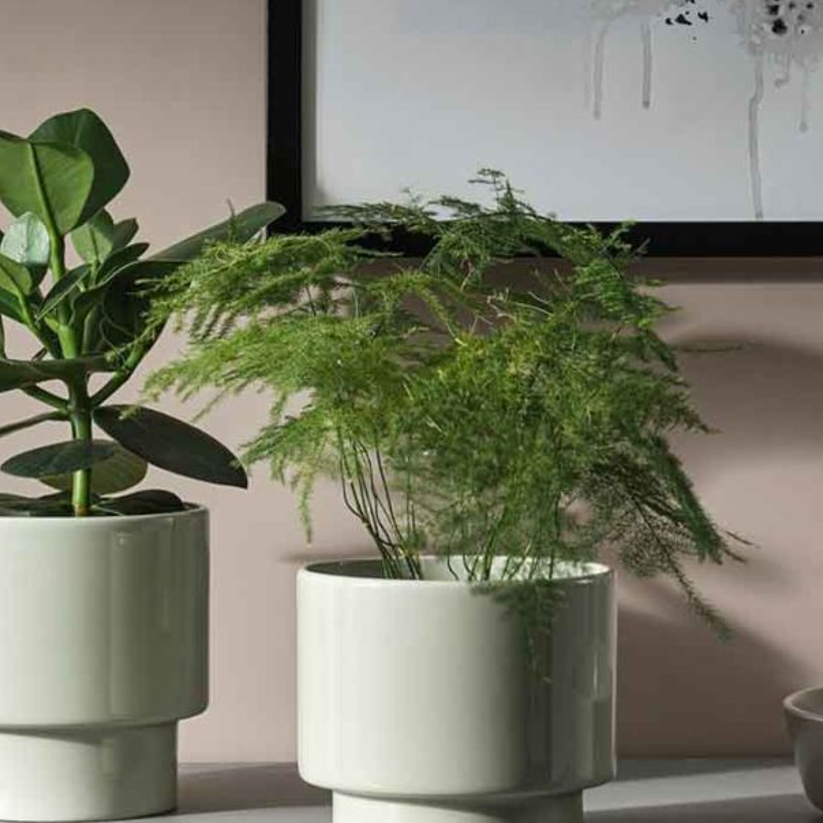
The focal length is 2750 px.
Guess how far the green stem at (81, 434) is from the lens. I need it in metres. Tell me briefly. 1.4 m or so.
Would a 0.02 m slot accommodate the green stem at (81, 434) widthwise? yes
